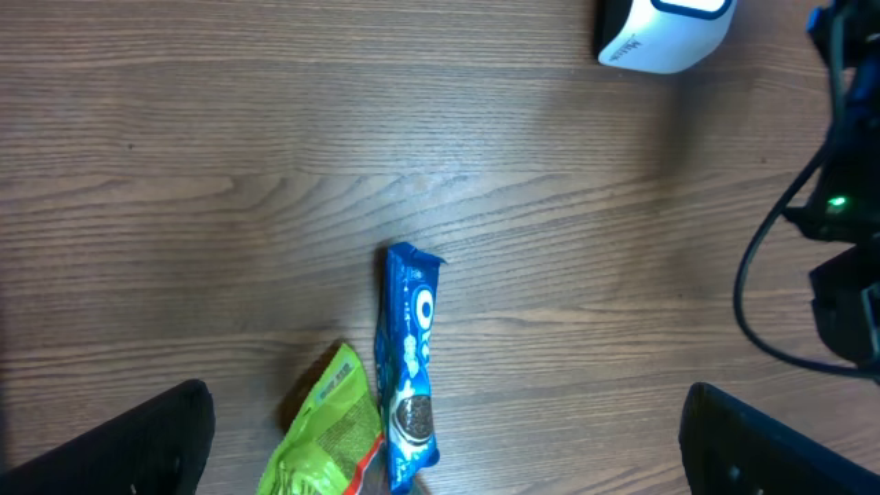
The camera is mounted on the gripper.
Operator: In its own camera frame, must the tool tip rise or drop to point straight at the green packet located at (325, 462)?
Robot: down
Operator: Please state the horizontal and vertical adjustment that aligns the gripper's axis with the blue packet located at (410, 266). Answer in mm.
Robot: left by 23 mm, then down by 85 mm
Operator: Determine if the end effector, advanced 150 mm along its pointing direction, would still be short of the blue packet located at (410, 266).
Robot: yes
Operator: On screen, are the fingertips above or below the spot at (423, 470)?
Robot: above
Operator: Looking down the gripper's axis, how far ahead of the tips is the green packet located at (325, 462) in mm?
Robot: 135 mm
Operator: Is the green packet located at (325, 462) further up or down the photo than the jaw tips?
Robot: down
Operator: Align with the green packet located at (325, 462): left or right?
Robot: left
